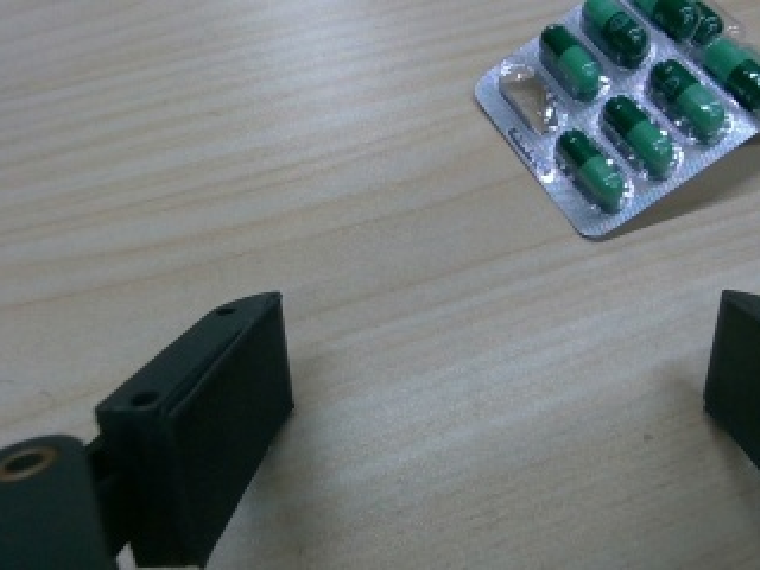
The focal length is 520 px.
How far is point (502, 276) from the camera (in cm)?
11.2
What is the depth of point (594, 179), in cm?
11.5
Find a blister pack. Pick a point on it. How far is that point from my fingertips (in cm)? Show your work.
Where the fingertips would meet: at (507, 314), depth ≈ 11.2 cm
Blister pack: at (637, 91), depth ≈ 12.0 cm
Forward = object depth − fingertip depth = 12.0 − 11.2 = 0.8 cm
Right of the fingertips ≈ 3.1 cm
Down from the fingertips ≈ -5.2 cm
Distance = √(forward² + right² + down²) = √(0.8² + 3.1² + (-5.2)²) = 6.1 cm
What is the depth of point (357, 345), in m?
0.104
